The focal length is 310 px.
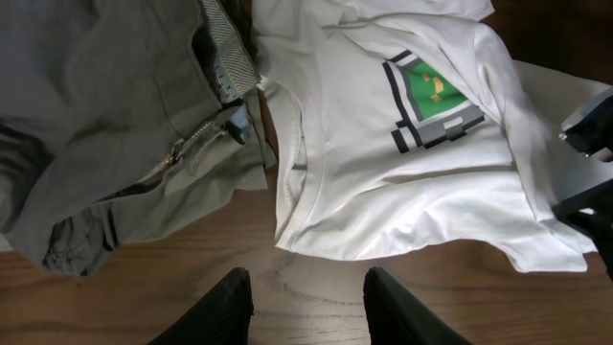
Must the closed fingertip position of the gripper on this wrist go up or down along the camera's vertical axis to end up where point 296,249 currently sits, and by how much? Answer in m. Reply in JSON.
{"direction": "down", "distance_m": 0.043}

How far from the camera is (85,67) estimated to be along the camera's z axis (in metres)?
0.265

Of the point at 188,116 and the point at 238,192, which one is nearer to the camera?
the point at 188,116

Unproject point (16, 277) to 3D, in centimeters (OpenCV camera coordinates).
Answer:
(-30.3, 10.8, 31.9)

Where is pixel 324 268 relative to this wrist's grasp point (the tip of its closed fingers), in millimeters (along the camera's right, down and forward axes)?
(17, 65, 224)

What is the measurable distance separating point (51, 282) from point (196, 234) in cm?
16.1

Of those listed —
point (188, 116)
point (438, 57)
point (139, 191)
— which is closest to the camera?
point (188, 116)

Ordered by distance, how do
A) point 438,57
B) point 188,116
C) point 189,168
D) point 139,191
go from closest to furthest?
point 188,116
point 139,191
point 189,168
point 438,57

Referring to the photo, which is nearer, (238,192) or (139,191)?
(139,191)

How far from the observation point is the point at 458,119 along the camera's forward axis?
0.315 metres

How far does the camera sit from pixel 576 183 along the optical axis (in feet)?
0.998

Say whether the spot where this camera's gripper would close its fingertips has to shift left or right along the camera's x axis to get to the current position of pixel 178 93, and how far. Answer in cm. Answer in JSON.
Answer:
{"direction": "left", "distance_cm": 8.9}

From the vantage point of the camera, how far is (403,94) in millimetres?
316

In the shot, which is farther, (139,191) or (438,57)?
(438,57)

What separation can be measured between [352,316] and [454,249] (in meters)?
0.125

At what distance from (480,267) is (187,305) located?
1.002ft

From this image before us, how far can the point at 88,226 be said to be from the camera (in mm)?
259

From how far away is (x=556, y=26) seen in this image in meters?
0.316

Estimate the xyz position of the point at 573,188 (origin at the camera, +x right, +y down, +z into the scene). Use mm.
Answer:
(260, 15, 303)

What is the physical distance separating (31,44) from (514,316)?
507mm

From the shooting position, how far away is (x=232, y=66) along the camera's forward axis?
0.757 ft

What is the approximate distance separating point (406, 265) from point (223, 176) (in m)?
0.204

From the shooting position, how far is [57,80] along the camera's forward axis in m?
0.263

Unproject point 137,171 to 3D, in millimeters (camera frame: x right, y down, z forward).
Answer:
(-126, -1, 226)

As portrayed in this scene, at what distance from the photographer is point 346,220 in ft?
1.040

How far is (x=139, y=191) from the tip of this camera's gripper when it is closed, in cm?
19.6

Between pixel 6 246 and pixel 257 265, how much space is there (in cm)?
23.0
